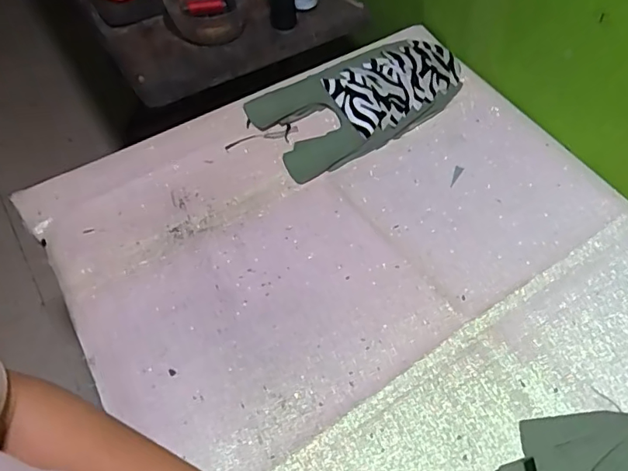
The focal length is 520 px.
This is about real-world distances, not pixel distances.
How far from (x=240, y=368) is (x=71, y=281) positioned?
21.3 centimetres

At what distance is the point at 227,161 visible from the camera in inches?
26.40

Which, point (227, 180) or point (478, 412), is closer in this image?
point (478, 412)

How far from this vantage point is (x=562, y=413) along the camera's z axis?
48.4 centimetres

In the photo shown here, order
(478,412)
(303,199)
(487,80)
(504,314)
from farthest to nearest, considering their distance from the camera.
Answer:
(487,80) > (303,199) > (504,314) > (478,412)

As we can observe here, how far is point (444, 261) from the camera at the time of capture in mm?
582

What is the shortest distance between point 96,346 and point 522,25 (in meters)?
0.624

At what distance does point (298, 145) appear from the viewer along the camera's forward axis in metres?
0.680

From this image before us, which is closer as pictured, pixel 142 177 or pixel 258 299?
pixel 258 299

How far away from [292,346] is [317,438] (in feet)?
0.311

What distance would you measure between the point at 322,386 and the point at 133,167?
1.177 feet

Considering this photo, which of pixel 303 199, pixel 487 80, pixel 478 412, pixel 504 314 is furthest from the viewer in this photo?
pixel 487 80

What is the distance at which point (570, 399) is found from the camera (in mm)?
491

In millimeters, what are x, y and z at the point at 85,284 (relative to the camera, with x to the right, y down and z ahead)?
(-245, 53, 580)

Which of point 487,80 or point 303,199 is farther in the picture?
point 487,80

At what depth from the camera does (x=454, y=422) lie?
48.9cm

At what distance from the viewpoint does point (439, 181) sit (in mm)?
647

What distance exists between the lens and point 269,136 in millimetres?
688

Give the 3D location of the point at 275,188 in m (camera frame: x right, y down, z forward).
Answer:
(-0.046, -0.057, 0.652)

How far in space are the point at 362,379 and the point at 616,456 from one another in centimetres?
22.9

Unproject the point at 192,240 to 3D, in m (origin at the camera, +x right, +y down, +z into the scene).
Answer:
(-0.138, 0.006, 0.612)

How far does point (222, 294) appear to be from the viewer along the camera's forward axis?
57.2 centimetres

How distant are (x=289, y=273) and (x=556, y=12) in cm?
43.5
